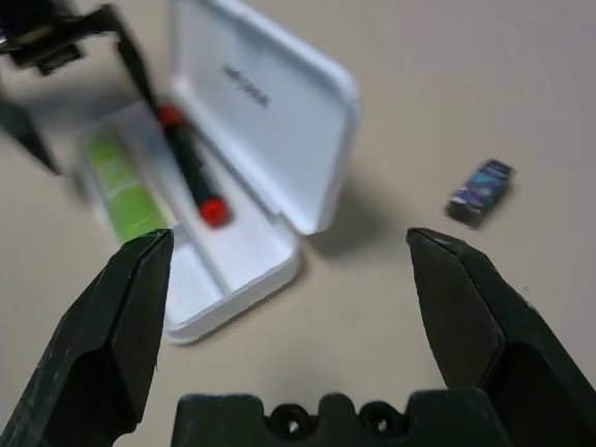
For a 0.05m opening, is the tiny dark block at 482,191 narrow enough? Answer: Yes
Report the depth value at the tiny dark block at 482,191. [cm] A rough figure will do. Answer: 23
